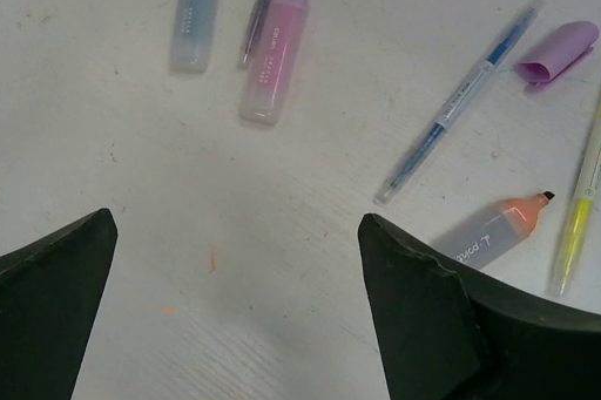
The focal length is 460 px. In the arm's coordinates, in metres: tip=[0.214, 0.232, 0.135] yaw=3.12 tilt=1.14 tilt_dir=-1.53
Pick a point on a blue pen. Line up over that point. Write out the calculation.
Blue pen: at (485, 69)
Going straight down, the gripper lands at: (268, 254)
Offset right in the picture ≈ 0.128 m
Offset up in the picture ≈ 0.107 m
Picture right, in the arm's axes = (cos(yaw), sin(yaw)) = (cos(3.12), sin(3.12)) = (-1.000, 0.022)
Picture up, in the arm's axes = (-sin(yaw), cos(yaw)) = (-0.022, -1.000)
Move = offset right × picture right + offset up × picture up = 0.128 × (-1.000, 0.022) + 0.107 × (-0.022, -1.000) = (-0.130, -0.104) m
New position = tip + move = (0.214, 0.232) + (-0.130, -0.104) = (0.084, 0.128) m
Distance to move = √((-0.130)² + (-0.104)²) = 0.166 m
Already lined up (within 0.02 m)? 0.166 ≥ 0.02, so no
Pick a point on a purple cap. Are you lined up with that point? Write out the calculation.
Purple cap: at (566, 46)
Going straight down, the gripper lands at: (268, 254)
Offset right in the picture ≈ 0.166 m
Offset up in the picture ≈ 0.111 m
Picture right, in the arm's axes = (cos(yaw), sin(yaw)) = (cos(3.12), sin(3.12)) = (-1.000, 0.022)
Picture up, in the arm's axes = (-sin(yaw), cos(yaw)) = (-0.022, -1.000)
Move = offset right × picture right + offset up × picture up = 0.166 × (-1.000, 0.022) + 0.111 × (-0.022, -1.000) = (-0.168, -0.107) m
New position = tip + move = (0.214, 0.232) + (-0.168, -0.107) = (0.046, 0.125) m
Distance to move = √((-0.168)² + (-0.107)²) = 0.199 m
Lined up (within 0.02 m)? 0.199 ≥ 0.02, so no
